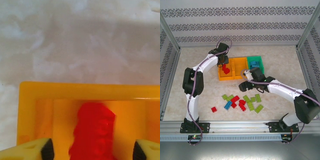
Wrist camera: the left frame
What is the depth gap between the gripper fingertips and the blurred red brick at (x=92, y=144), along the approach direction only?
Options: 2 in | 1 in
1 in
